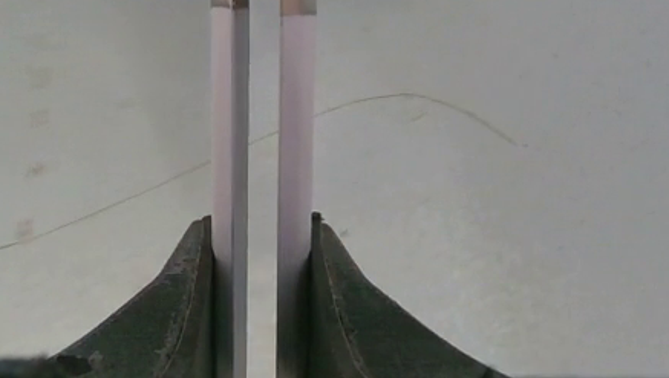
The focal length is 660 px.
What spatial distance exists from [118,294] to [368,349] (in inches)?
5.07

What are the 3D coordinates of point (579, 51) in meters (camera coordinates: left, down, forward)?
(-0.062, -0.035, 0.174)

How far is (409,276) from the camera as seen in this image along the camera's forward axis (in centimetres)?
20.2

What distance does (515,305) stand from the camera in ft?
0.70

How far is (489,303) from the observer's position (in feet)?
0.69

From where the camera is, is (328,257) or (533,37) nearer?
(328,257)

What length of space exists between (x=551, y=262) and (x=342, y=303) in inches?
4.93

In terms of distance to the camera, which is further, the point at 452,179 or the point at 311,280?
the point at 452,179

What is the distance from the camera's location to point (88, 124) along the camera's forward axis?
0.538 ft

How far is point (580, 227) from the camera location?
202 mm

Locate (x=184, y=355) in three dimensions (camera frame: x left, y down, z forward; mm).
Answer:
(19, 21, 82)

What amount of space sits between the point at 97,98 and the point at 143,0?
28 mm

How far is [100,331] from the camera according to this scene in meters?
0.09

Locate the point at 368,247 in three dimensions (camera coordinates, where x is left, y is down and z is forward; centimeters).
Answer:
(-0.9, 1.7, 19.5)

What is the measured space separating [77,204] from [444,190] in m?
0.10

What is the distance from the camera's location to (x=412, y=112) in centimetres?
17.5

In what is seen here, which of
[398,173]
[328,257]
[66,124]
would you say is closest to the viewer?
[328,257]

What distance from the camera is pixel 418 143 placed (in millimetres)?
180

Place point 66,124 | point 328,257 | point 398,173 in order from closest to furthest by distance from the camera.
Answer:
point 328,257, point 66,124, point 398,173

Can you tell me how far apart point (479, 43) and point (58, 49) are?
10.4 centimetres

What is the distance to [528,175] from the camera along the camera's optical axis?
19.0 cm

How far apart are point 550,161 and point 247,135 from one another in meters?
0.09
